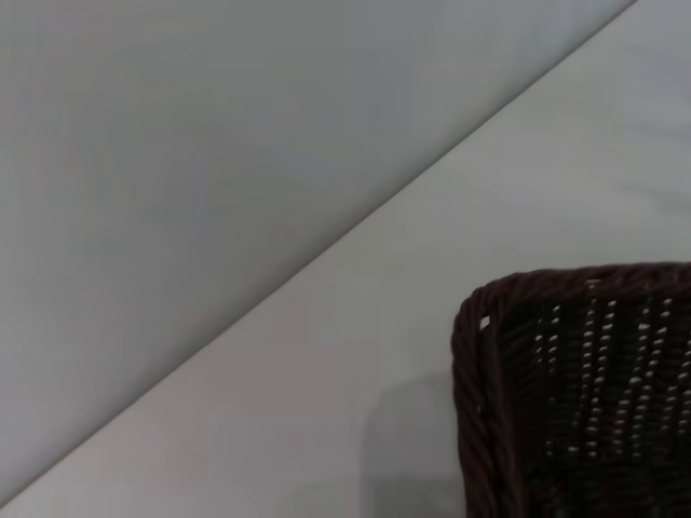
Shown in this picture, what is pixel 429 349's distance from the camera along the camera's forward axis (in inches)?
15.07

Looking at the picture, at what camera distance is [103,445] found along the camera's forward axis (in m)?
0.350

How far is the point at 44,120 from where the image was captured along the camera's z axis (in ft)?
0.812

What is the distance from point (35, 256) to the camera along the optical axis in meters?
0.277

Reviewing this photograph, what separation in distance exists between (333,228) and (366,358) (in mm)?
106

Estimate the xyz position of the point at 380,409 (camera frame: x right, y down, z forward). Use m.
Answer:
(0.023, 0.081, 0.362)

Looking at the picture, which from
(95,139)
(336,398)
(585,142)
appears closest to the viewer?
(95,139)

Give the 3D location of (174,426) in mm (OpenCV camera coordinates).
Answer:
(-88, 89, 357)

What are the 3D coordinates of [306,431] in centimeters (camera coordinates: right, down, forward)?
(-1.7, 9.1, 35.4)

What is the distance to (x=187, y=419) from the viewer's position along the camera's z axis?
1.182 ft

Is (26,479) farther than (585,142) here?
No

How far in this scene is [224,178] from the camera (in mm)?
341

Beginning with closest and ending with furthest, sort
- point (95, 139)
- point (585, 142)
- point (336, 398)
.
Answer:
point (95, 139) → point (336, 398) → point (585, 142)

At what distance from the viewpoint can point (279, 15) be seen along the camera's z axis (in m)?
0.309

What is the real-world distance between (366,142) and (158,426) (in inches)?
8.39

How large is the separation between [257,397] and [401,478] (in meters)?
0.090

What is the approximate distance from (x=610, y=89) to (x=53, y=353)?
18.21 inches

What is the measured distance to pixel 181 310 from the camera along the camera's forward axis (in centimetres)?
37.3

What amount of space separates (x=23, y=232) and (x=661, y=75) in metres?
0.509

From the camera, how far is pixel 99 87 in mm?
258

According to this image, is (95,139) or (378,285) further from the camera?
(378,285)

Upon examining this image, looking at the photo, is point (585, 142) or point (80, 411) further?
point (585, 142)

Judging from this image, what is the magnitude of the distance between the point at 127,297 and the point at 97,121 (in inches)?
4.00
